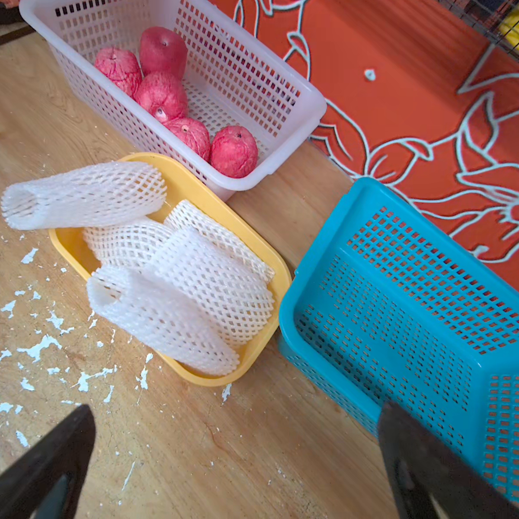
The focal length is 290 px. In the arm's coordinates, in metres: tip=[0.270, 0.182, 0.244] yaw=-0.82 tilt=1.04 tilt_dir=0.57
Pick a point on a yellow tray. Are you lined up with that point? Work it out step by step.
Yellow tray: pixel (184, 188)
Going straight down, the gripper lands at: (167, 434)
Offset right in the picture ≈ -0.018 m (measured in the arm's xy plane; from this camera angle, the point appears right of the landing spot)
Offset up in the picture ≈ 0.246 m
Picture right, in the arm's axes = (cos(yaw), sin(yaw)) = (cos(-0.82), sin(-0.82)) = (0.682, -0.731)
Picture up, in the arm's axes = (-sin(yaw), cos(yaw)) = (0.731, 0.682)
Move = offset right * picture right + offset up * picture up = -0.018 * (0.682, -0.731) + 0.246 * (0.731, 0.682) = (0.168, 0.181) m
Target = tip + move = (0.270, 0.182) + (0.168, 0.181) = (0.438, 0.363) m
Distance to move = sqrt(0.168^2 + 0.181^2) = 0.247 m
Lined up (within 0.02 m)? 0.247 >= 0.02, so no
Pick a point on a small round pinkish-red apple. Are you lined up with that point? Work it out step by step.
Small round pinkish-red apple: pixel (234, 154)
Going straight down, the gripper lands at: (167, 434)
Offset right in the picture ≈ 0.040 m
Offset up in the picture ≈ 0.304 m
Picture right, in the arm's axes = (cos(yaw), sin(yaw)) = (cos(-0.82), sin(-0.82)) = (0.682, -0.731)
Picture up, in the arm's axes = (-sin(yaw), cos(yaw)) = (0.731, 0.682)
Move = offset right * picture right + offset up * picture up = 0.040 * (0.682, -0.731) + 0.304 * (0.731, 0.682) = (0.250, 0.178) m
Target = tip + move = (0.270, 0.182) + (0.250, 0.178) = (0.520, 0.360) m
Distance to move = sqrt(0.250^2 + 0.178^2) = 0.307 m
Lined up (within 0.02 m)? 0.307 >= 0.02, so no
